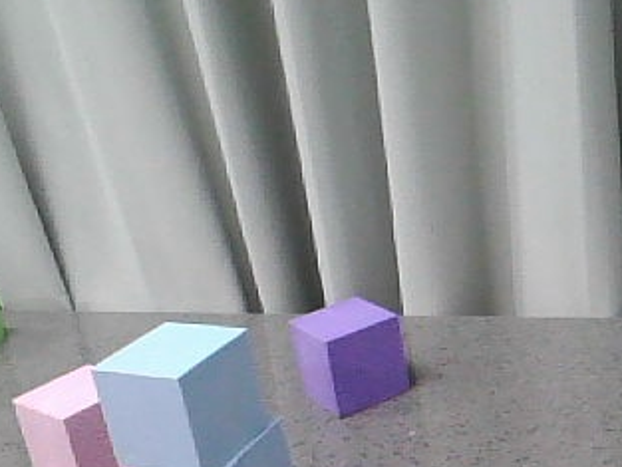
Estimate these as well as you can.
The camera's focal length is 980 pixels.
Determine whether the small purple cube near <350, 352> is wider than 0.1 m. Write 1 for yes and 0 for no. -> 0
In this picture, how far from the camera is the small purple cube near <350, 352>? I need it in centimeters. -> 67.6 cm
